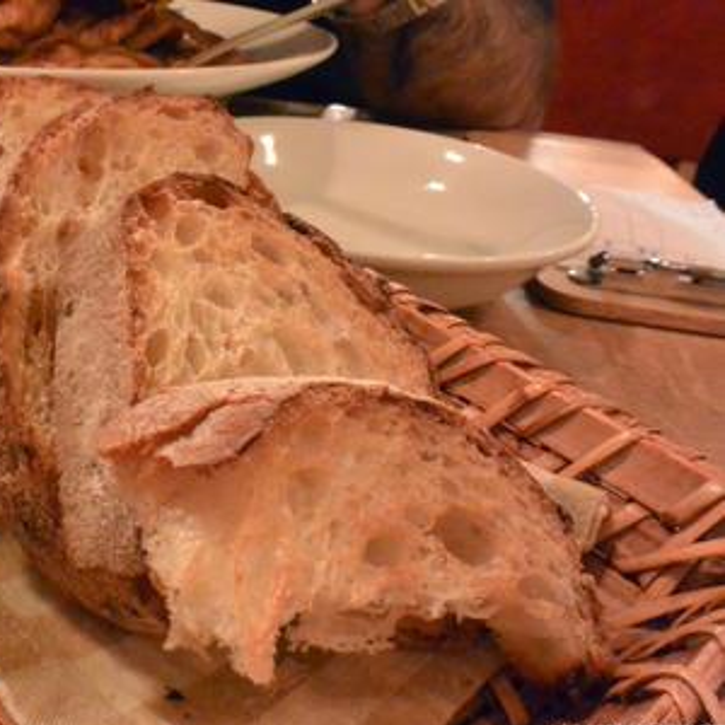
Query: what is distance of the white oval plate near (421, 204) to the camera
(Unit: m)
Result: Maybe 0.673 meters.
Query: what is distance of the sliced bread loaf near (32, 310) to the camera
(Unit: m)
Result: Maybe 0.395 meters.
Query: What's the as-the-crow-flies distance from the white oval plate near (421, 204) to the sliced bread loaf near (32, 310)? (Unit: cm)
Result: It's about 31.7 centimeters.
